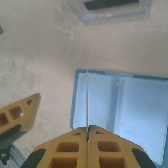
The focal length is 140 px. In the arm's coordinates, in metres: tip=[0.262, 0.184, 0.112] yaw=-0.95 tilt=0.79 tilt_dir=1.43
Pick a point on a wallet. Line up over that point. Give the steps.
Wallet: at (131, 105)
Where the gripper would land: (136, 112)
Gap right in the picture ≈ -0.007 m
Gap up in the picture ≈ 0.009 m
Picture right, in the arm's axes = (cos(yaw), sin(yaw)) = (cos(-0.95), sin(-0.95)) = (0.582, -0.813)
Picture up, in the arm's axes = (-sin(yaw), cos(yaw)) = (0.813, 0.582)
Move = gap right × picture right + gap up × picture up = -0.007 × (0.582, -0.813) + 0.009 × (0.813, 0.582) = (0.003, 0.011) m
Goal = tip + move = (0.262, 0.184) + (0.003, 0.011) = (0.265, 0.195) m
Distance to move = √(0.003² + 0.011²) = 0.011 m
Already lined up (within 0.02 m)? 0.011 < 0.02, so yes
